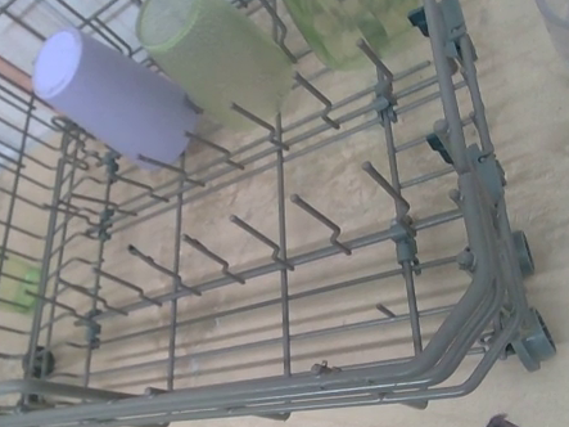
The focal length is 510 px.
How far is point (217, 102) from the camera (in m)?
0.397
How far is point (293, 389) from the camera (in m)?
0.192
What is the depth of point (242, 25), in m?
0.364
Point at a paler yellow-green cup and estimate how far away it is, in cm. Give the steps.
Pixel: (202, 41)
Edge pixels: (183, 87), (245, 16)
Size in the image = sqrt((245 - 183)**2 + (87 - 16)**2) = 94 px
Real size ~ 6.8 cm
Depth = focal length * real size / size in the image = 510 * 6.8 / 94 = 36.9 cm
